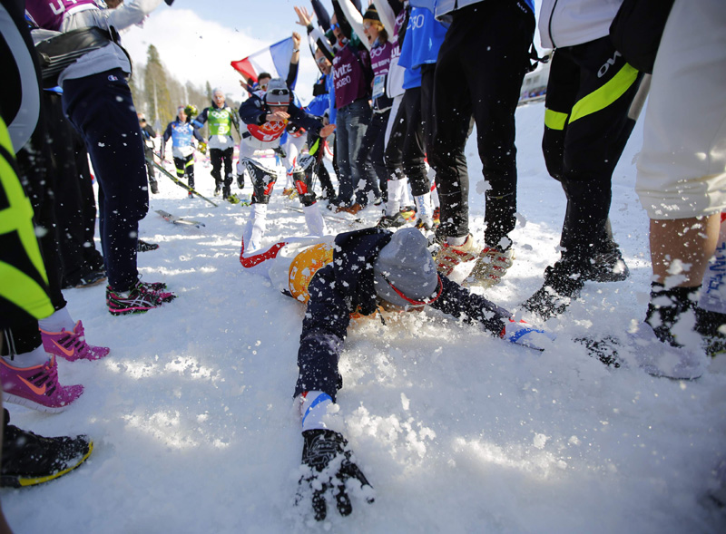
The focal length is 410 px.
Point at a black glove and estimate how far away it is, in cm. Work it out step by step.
Pixel: (328, 470)
Endpoints: (320, 429), (341, 515)
Span in the image = √((341 - 320)² + (515 - 429)²) = 89 px
Physical span ≈ 19.0 cm
Distance = focal length × physical span / span in the image = 410 × 19.0 / 89 = 87.5 cm
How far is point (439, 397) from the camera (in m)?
1.062
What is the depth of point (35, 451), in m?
0.869
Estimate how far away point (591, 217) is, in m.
1.245
